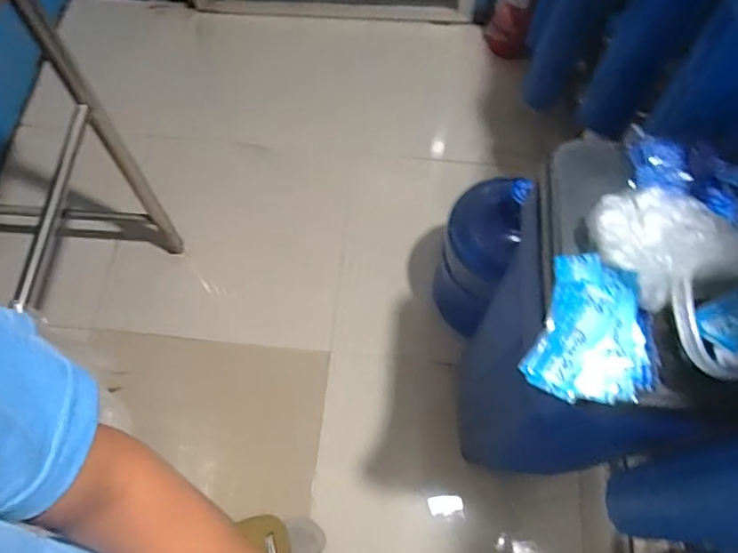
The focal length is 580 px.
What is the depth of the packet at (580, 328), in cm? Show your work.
Endpoints: (589, 252), (589, 401)
Real size: about 15.6 cm
Size in pixels = 401 - 252 = 149 px
Depth = focal length * real size / size in pixels = 580 * 15.6 / 149 = 60.7 cm
